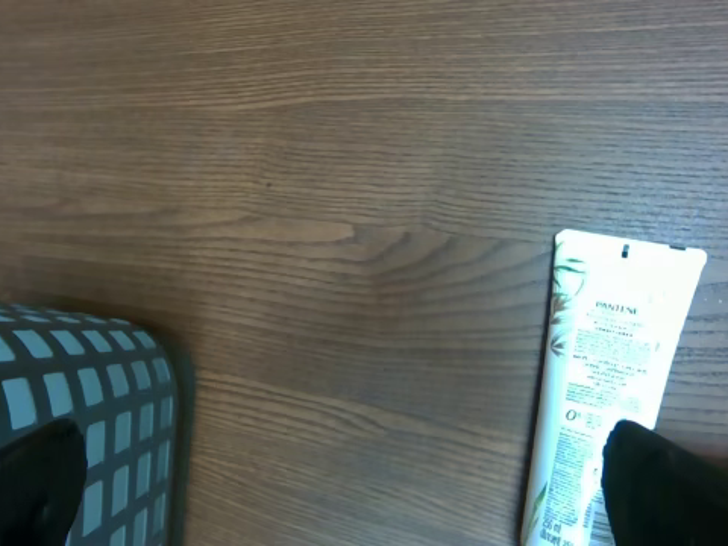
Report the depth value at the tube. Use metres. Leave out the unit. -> 0.271
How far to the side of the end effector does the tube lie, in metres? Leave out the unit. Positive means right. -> +0.151
